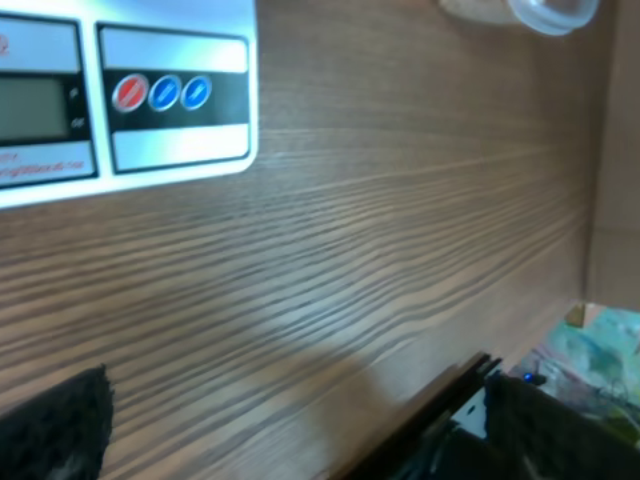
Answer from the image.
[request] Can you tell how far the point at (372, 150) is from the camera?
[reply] 30.3 centimetres
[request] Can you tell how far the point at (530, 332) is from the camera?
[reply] 59.7 centimetres
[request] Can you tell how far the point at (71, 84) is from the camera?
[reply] 15.1 centimetres
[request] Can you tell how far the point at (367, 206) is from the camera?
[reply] 30.8 centimetres
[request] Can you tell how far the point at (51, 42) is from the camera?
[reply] 14.3 centimetres
